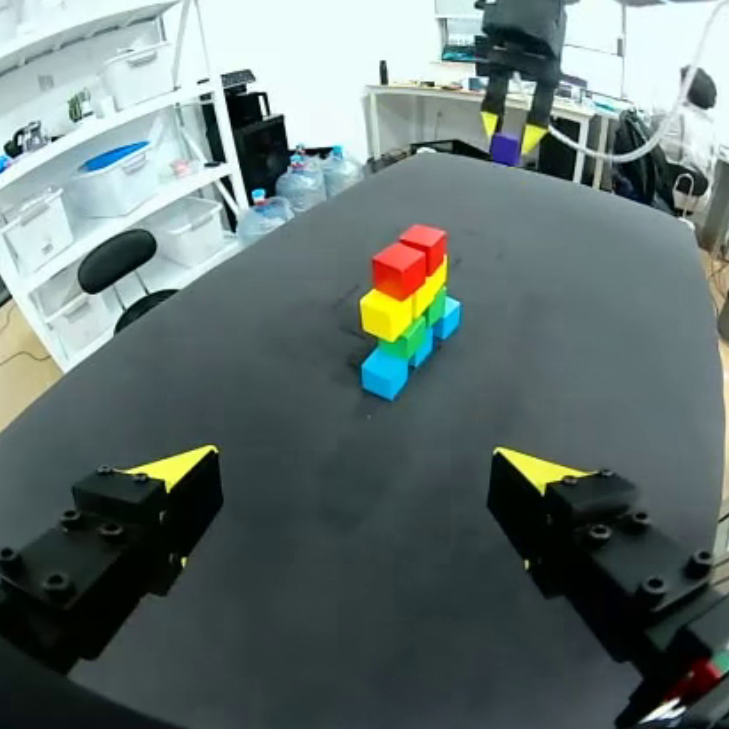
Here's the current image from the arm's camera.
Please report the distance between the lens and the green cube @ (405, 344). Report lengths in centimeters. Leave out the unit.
30.6
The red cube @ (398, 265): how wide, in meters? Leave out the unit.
0.041
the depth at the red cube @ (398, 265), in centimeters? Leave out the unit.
27.6
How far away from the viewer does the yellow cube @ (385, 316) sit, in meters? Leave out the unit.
0.283
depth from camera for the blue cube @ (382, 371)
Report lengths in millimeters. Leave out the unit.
312
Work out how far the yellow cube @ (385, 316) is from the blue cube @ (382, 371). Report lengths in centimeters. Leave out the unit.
5.4
